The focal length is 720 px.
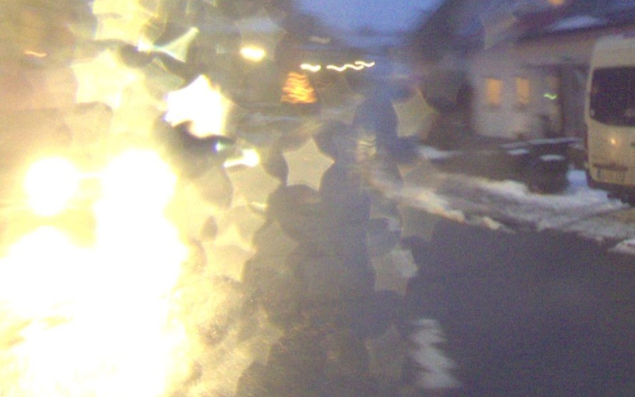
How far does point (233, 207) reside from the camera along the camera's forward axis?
45.0 feet

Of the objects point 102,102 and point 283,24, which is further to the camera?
point 283,24

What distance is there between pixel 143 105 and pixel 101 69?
2437cm

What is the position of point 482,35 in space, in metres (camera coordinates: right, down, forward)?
(5.79, -5.54, 24.56)

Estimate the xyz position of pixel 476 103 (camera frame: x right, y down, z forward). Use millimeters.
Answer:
(6085, -3492, 26857)

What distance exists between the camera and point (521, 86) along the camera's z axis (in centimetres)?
2403

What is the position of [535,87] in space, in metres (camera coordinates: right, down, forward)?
(6.86, -3.34, 21.82)

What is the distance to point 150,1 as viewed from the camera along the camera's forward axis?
45.6 metres

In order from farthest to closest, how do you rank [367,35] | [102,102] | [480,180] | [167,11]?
[167,11]
[367,35]
[102,102]
[480,180]

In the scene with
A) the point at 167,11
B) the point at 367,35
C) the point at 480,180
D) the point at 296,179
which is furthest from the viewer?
the point at 167,11

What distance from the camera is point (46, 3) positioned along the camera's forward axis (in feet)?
58.6

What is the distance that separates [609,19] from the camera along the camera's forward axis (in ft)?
57.9

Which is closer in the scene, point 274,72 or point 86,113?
point 86,113

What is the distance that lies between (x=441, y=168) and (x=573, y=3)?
22.6ft

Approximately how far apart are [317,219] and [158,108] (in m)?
34.7

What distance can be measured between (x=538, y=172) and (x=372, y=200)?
10.5 feet

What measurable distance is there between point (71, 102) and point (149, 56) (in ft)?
85.0

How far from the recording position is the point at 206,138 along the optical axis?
32799mm

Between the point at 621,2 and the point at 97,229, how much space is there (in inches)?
532

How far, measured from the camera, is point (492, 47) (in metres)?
25.3

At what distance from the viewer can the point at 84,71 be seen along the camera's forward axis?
19658 mm

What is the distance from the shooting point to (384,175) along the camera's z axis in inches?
705

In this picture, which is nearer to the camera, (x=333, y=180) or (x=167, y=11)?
(x=333, y=180)
